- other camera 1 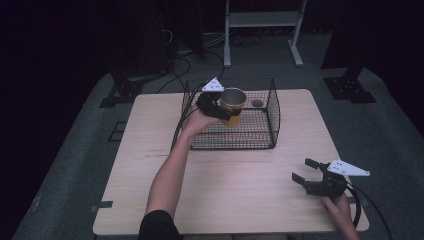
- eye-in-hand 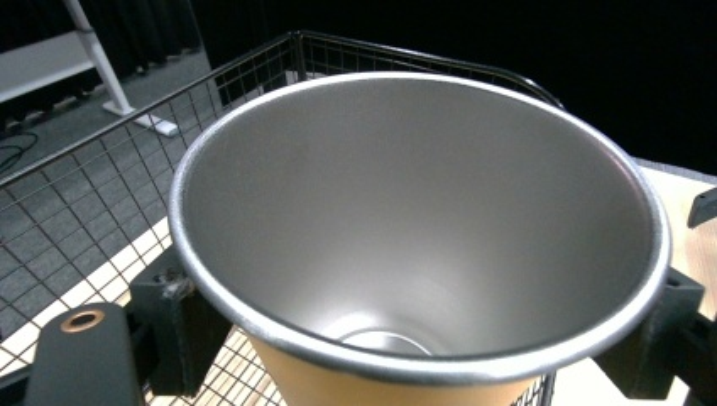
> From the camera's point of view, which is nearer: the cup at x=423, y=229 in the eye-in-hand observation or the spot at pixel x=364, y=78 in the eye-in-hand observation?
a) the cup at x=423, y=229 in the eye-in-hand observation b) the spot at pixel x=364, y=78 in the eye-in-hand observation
b
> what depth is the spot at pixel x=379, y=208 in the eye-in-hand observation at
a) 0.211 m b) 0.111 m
b
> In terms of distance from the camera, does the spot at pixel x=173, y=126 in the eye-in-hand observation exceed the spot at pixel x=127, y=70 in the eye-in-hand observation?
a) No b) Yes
a
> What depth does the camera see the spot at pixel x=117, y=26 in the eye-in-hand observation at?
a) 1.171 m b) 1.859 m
b
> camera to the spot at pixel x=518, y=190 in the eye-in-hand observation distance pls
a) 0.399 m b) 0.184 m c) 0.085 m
c
